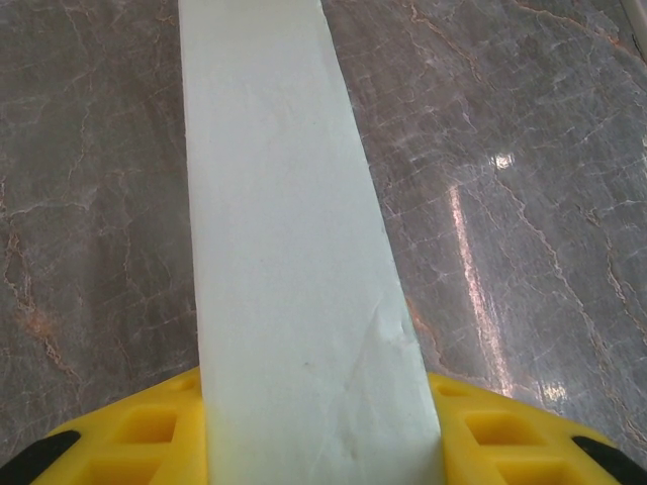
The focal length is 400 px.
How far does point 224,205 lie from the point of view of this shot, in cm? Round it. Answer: 8 cm
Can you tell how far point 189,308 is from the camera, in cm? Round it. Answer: 19 cm
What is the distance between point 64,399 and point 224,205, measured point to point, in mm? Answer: 157 mm
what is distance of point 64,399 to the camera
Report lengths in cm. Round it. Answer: 18 cm
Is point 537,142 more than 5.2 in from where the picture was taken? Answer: yes
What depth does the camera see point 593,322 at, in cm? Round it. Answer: 20 cm
